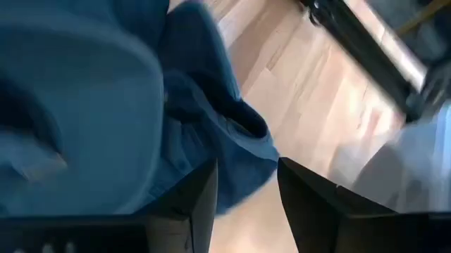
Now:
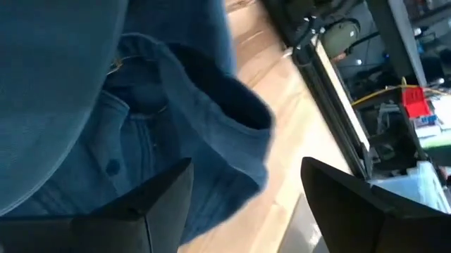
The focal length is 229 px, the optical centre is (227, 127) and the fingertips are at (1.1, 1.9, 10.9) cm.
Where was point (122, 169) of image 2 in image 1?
[188, 165]
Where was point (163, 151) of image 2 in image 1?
[212, 147]
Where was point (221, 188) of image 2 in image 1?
[256, 165]
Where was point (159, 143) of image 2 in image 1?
[206, 143]
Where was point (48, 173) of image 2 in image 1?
[150, 178]
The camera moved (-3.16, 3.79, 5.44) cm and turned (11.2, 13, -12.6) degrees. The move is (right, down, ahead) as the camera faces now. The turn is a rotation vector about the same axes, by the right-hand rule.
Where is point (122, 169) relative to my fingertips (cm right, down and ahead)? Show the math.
Same point in image 1: (188, 165)
Lens distortion: small
Corrected for the turn = (188, 165) rotated by (-11.2, -13, 12.6) degrees = (114, 201)
Parallax in y = 201 - 169 = 32 px
Pixels from centre = 201 - 127 = 74 px
Depth = (focal length × move down - pixels from centre × move ahead) / parallax = (229 × 3.79 - 74 × 5.44) / 32 = (867.91 - 402.56) / 32 = 465.35 / 32 = 14.5 cm
Right of the camera = (x - centre x) × depth / focal length = (122 - 227) × 14.5 / 229 = -6.6 cm
Down from the camera = (y - centre y) × depth / focal length = (169 - 127) × 14.5 / 229 = 2.7 cm
Offset = (right, down, depth) - fingertips = (-6.6, 2.7, 14.5) - (1.1, 1.9, 10.9) = (-7.7, 0.8, 3.6) cm
Would the fingertips close on that exact spot? no
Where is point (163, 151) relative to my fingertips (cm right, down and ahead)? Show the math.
Same point in image 1: (212, 147)
Lens distortion: small
Corrected for the turn = (212, 147) rotated by (-11.2, -13, 12.6) degrees = (147, 185)
Parallax in y = 185 - 151 = 34 px
Pixels from centre = 185 - 127 = 58 px
Depth = (focal length × move down - pixels from centre × move ahead) / parallax = (229 × 3.79 - 58 × 5.44) / 34 = (867.91 - 315.52) / 34 = 552.39 / 34 = 16.2 cm
Right of the camera = (x - centre x) × depth / focal length = (163 - 227) × 16.2 / 229 = -4.5 cm
Down from the camera = (y - centre y) × depth / focal length = (151 - 127) × 16.2 / 229 = 1.7 cm
Offset = (right, down, depth) - fingertips = (-4.5, 1.7, 16.2) - (1.1, 1.9, 10.9) = (-5.6, -0.2, 5.3) cm
Would the fingertips close on that exact spot? no
